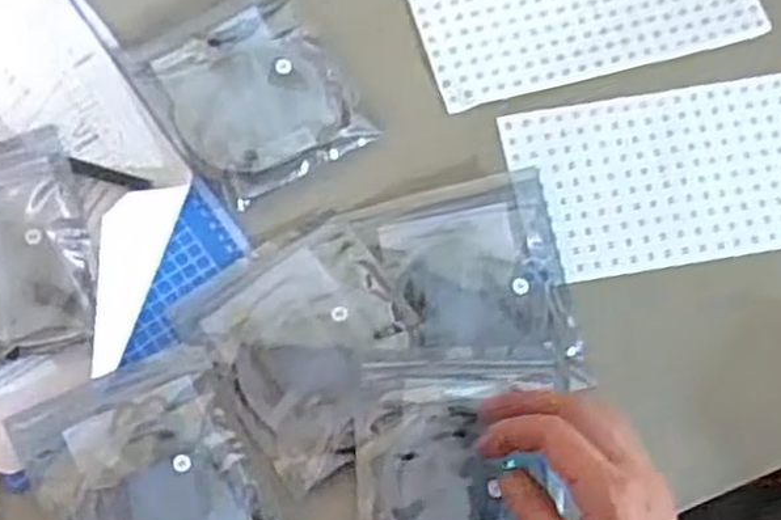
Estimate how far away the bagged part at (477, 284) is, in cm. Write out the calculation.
Edge pixels: (529, 170), (577, 375)
True span: about 13.3 cm
Span in pixels = sqrt((577 - 529)^2 + (375 - 170)^2) = 211 px
Focal length: about 930 px
Distance from the camera = focal length * true span / span in pixels = 930 * 13.3 / 211 = 58.6 cm
